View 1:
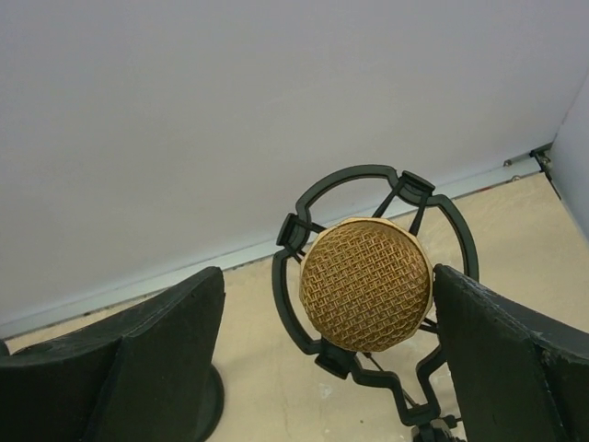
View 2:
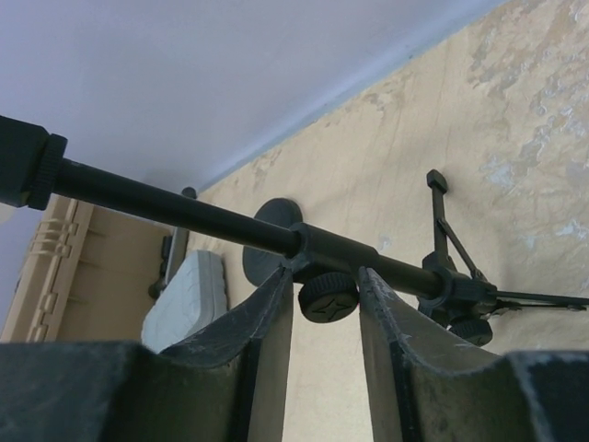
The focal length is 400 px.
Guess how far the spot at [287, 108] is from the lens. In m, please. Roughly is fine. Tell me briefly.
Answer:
Depth: 0.53 metres.
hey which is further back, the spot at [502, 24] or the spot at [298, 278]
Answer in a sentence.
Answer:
The farther one is the spot at [502, 24].
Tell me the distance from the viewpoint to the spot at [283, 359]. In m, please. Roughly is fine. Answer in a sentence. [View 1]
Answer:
The camera is 0.48 metres from the spot at [283, 359].
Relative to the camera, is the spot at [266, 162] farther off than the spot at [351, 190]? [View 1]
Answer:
No.
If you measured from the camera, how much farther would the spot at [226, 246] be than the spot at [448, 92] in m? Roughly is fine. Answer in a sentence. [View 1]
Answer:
It's 0.18 metres deeper.
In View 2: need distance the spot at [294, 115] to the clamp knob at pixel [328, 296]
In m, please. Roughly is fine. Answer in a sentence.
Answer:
It comes to 0.44 metres.
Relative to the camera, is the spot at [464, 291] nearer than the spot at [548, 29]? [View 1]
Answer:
Yes.
